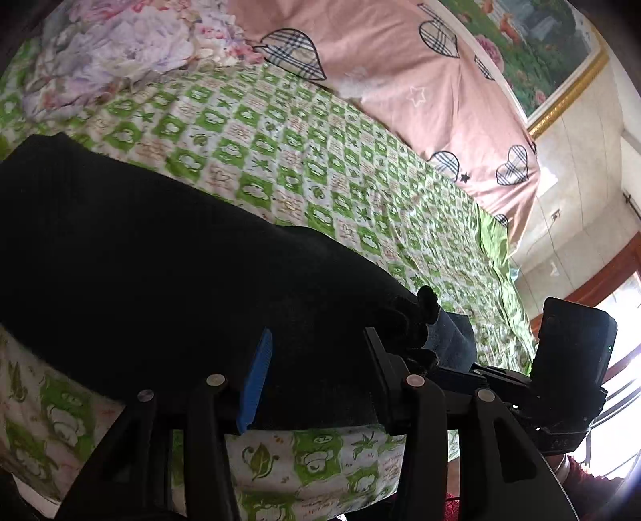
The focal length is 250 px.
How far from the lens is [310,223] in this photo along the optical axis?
263 mm

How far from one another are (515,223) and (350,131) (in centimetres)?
90.2

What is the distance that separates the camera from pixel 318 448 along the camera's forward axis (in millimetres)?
134

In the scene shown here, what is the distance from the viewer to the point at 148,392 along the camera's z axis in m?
0.064

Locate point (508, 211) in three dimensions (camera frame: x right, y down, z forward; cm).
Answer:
(84.0, -25.1, 80.8)

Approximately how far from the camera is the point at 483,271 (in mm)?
569

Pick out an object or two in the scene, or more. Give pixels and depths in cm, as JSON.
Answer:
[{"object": "pink heart-patterned quilt", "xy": [421, 88], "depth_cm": 44.7}]

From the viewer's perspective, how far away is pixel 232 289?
14.0 centimetres

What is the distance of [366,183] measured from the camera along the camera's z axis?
40.0cm

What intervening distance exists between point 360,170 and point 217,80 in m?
0.300

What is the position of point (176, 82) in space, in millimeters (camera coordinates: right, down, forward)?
(-199, -267, 235)

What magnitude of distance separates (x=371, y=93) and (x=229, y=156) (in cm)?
41.8

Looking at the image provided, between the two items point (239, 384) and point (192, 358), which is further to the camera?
point (192, 358)

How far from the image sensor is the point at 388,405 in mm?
68

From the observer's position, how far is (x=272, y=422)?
126 mm

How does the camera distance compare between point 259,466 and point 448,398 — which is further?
point 259,466

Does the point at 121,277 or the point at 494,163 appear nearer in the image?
the point at 121,277

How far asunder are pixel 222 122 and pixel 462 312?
474 mm
